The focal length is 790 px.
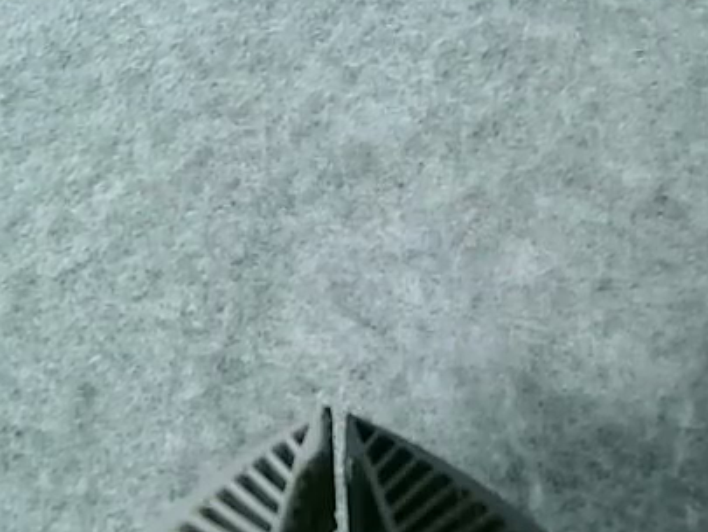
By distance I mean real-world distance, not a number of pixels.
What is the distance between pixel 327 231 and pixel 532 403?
5.9cm

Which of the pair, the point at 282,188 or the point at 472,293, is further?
the point at 282,188

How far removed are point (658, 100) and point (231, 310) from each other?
10.2 cm

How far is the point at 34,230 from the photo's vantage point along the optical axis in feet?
0.673

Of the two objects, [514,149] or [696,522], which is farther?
[514,149]

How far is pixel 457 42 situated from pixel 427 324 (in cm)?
6.6

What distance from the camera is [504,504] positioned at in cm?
10.2

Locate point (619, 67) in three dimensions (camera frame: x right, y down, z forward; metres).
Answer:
(0.056, -0.042, 0.166)

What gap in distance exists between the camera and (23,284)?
0.659ft

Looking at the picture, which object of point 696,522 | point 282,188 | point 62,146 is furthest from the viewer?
point 62,146

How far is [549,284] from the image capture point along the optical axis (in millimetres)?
155

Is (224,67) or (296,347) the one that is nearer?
(296,347)

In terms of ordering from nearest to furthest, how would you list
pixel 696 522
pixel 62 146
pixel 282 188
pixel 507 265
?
pixel 696 522 < pixel 507 265 < pixel 282 188 < pixel 62 146

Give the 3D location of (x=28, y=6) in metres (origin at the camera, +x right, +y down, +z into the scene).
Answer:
(-0.090, -0.072, 0.231)

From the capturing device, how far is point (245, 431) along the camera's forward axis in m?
0.168

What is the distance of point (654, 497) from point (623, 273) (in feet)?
0.139

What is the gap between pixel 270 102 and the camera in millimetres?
194

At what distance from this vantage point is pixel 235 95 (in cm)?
19.8

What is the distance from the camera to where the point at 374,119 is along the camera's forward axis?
18.2cm

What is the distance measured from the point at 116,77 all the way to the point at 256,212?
0.059 metres

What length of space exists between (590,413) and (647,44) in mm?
79

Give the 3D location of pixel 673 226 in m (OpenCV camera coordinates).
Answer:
(0.062, -0.008, 0.151)

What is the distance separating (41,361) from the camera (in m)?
0.192
